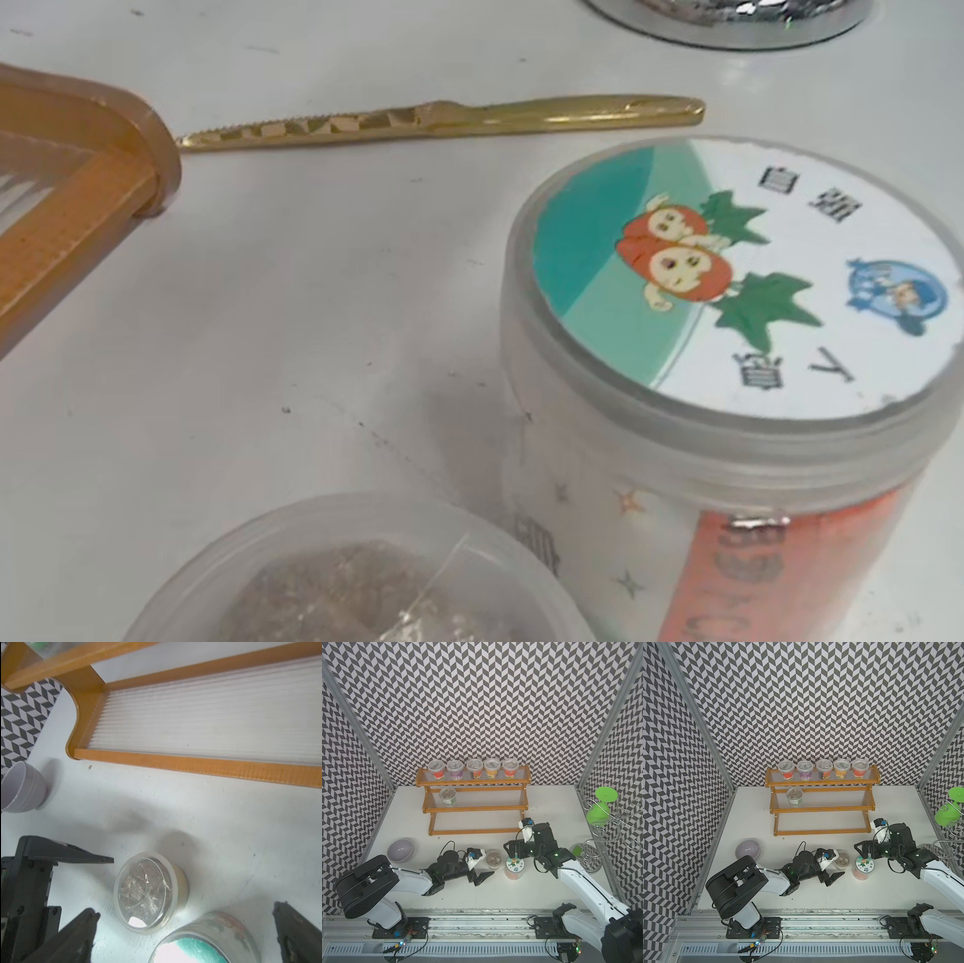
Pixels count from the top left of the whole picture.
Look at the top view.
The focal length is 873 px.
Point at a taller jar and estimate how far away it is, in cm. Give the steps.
Pixel: (738, 407)
Edges: (501, 299), (895, 527)
Size in the image = sqrt((895 - 501)**2 + (527 - 299)**2) = 455 px
Actual size ~ 7.7 cm
Distance from the camera = focal length * actual size / size in the image = 873 * 7.7 / 455 = 14.8 cm
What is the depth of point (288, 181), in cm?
33.1
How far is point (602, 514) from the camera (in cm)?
15.9
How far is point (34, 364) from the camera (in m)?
0.267
